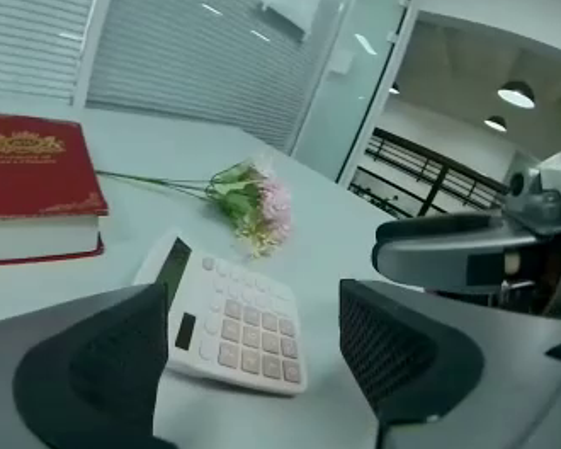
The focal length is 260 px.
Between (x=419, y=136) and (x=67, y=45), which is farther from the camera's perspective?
(x=419, y=136)

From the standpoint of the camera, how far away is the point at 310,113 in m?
1.352

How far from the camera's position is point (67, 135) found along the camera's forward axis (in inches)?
11.32

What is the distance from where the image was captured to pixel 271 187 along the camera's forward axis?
1.134ft

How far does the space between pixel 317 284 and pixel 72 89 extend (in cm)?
76.7

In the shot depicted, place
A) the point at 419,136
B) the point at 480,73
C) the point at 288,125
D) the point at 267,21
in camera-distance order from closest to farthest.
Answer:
the point at 267,21, the point at 288,125, the point at 480,73, the point at 419,136

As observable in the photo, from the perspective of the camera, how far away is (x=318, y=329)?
0.896ft

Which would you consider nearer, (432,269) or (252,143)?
(432,269)

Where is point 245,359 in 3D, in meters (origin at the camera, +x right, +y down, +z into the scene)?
(-0.024, 0.103, 0.190)

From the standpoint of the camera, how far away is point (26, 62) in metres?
0.371

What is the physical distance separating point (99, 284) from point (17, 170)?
15.3cm

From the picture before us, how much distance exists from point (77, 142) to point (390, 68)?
90.99 inches

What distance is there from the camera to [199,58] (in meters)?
0.731

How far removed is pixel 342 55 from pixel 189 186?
1527 millimetres

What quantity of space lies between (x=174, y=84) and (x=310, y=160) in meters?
1.276

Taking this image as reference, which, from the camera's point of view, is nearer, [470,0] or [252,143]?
[252,143]

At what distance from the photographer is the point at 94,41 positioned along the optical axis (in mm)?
454

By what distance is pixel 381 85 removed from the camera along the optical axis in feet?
6.270

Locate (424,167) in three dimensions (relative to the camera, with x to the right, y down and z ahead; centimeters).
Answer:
(264.7, -93.8, 435.1)

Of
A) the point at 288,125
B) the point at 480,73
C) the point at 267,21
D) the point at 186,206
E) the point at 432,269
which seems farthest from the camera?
the point at 480,73

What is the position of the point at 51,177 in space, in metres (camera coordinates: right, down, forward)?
(-0.239, -0.037, 0.208)

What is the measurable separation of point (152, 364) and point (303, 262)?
300 millimetres

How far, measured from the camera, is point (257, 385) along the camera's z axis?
18.2 cm
